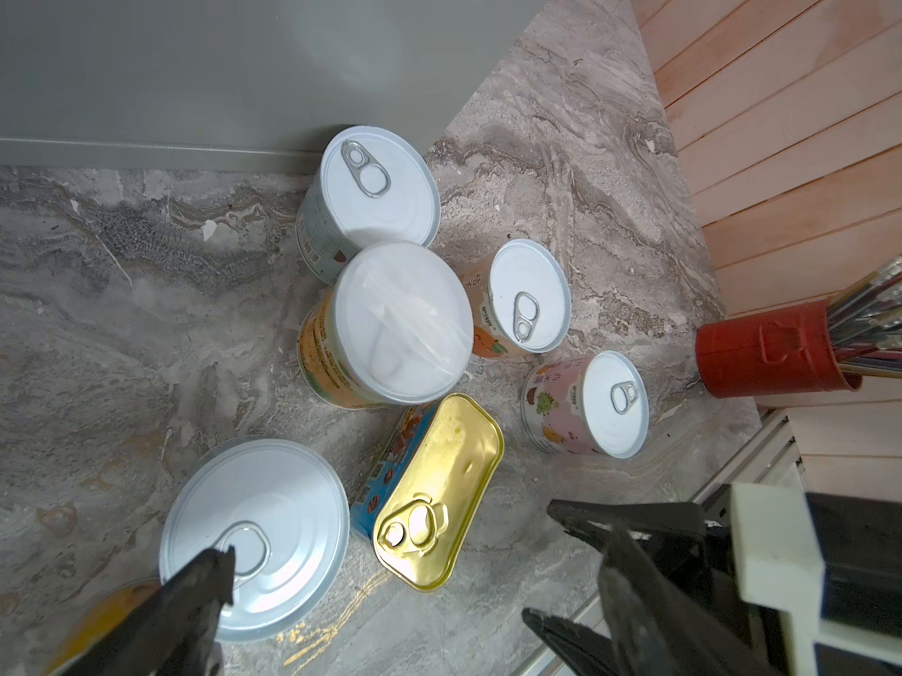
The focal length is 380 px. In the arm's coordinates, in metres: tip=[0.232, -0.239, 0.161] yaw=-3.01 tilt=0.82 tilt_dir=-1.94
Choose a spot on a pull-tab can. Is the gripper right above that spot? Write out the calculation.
Pull-tab can: at (261, 528)
Going straight down, the gripper lands at: (314, 511)
Gap right in the picture ≈ -0.023 m
Gap up in the picture ≈ -0.005 m
Picture right, in the arm's axes = (cos(yaw), sin(yaw)) = (cos(-3.01), sin(-3.01)) = (-0.991, -0.131)
Picture up, in the arm's axes = (-sin(yaw), cos(yaw)) = (0.131, -0.991)
Move = gap right * picture right + gap up * picture up = -0.023 * (-0.991, -0.131) + (-0.005) * (0.131, -0.991) = (0.022, 0.008) m
Target = tip + move = (0.232, -0.239) + (0.022, 0.008) = (0.254, -0.231) m
Distance to move = sqrt(0.022^2 + 0.008^2) = 0.023 m
Lined up (within 0.02 m)? 0.023 >= 0.02, so no
